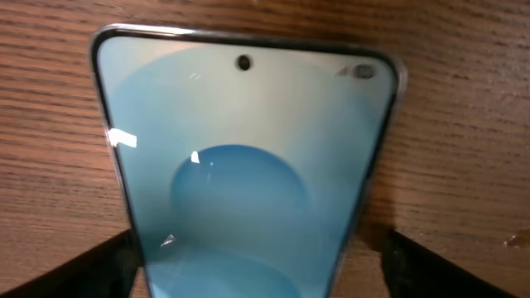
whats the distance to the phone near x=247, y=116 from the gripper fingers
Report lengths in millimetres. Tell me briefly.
Straight-line range from the fingertips to the phone near x=247, y=116: 49 mm.
